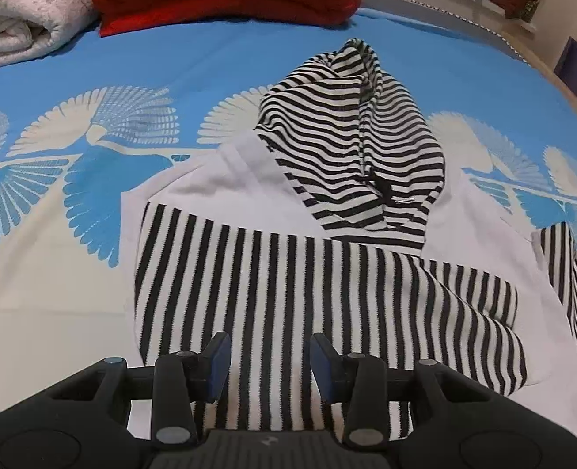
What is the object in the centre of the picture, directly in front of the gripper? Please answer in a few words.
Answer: A striped hooded garment
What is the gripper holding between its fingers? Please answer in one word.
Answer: Nothing
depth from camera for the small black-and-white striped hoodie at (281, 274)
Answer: 28.0 cm
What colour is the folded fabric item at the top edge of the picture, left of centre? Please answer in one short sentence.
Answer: The folded fabric item is red.
